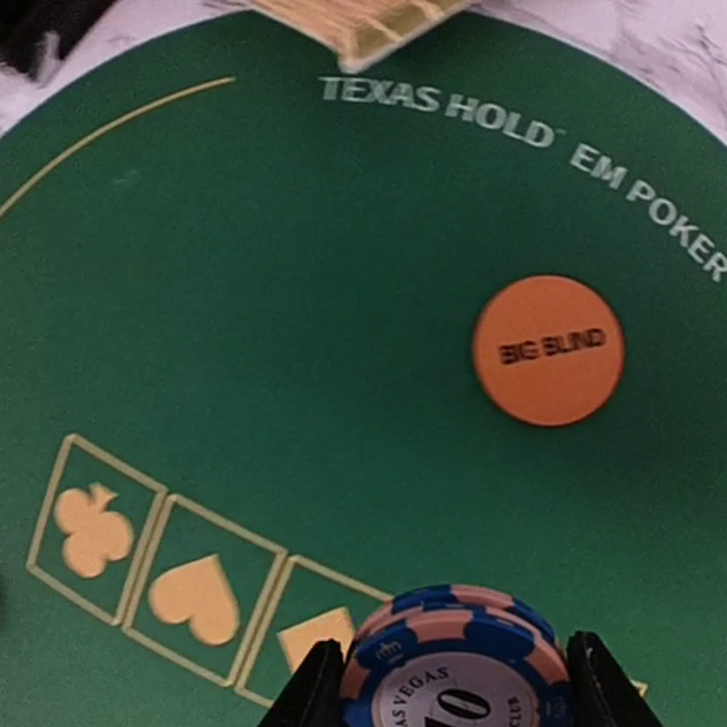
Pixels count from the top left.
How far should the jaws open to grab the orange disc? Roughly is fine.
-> 5 centimetres
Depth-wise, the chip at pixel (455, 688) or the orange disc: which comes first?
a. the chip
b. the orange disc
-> a.
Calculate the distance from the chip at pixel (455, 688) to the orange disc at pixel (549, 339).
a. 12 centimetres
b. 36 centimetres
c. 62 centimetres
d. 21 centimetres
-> a.
